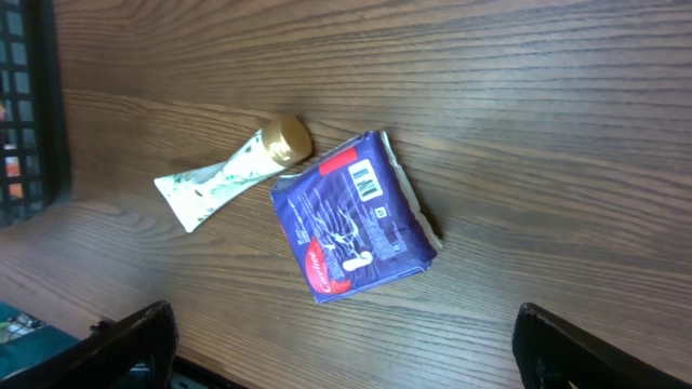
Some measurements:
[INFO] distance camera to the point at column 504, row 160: 30.7 cm.
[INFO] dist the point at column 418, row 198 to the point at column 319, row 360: 23.6 cm.
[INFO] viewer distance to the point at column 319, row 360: 42.1 cm.
